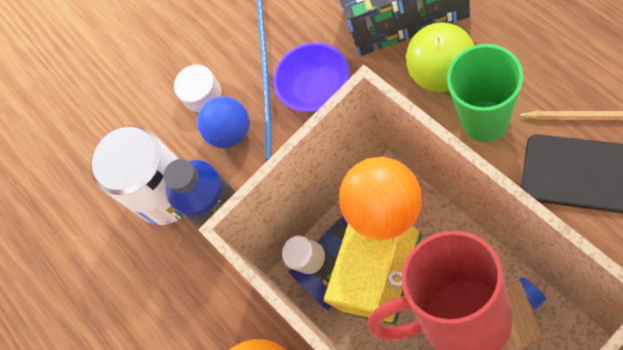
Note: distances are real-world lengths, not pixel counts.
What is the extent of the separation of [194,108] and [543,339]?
0.448 metres

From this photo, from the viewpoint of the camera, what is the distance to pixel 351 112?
0.683 metres

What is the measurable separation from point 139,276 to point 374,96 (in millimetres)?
333

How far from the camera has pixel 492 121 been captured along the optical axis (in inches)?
28.55

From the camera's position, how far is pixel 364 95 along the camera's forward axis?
2.229 ft

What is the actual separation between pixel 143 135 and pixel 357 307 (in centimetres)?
27.6

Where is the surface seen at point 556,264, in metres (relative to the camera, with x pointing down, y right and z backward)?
(0.077, 0.209, -0.649)

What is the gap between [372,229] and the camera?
619 millimetres

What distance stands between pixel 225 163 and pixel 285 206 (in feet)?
0.521

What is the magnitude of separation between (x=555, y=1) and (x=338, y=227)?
353 mm

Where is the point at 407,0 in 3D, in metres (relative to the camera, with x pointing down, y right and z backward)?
(-0.180, 0.099, -0.782)

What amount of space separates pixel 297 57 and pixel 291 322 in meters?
0.360

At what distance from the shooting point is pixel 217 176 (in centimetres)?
75.2

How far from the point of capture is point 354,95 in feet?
2.183

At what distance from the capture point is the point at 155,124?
2.901ft

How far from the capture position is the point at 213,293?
31.36 inches

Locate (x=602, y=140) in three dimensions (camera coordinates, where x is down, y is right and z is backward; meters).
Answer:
(-0.035, 0.293, -0.763)

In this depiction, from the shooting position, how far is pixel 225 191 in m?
0.767
